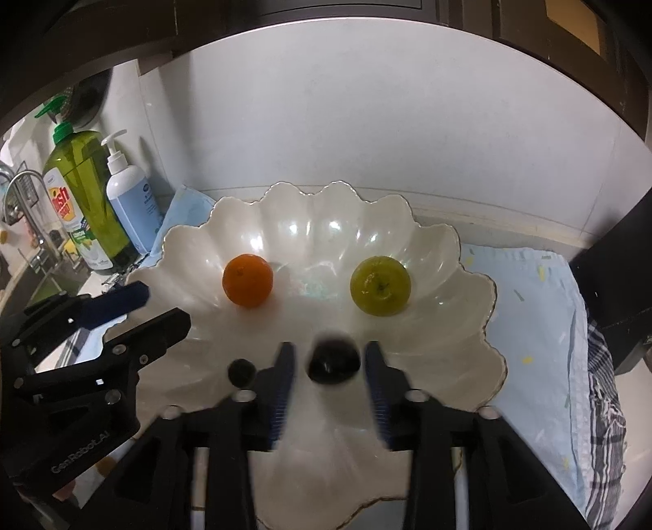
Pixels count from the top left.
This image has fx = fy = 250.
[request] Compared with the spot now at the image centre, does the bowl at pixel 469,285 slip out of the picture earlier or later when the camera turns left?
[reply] earlier
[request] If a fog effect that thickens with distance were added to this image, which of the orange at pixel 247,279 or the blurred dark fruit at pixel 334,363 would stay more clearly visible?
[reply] the blurred dark fruit
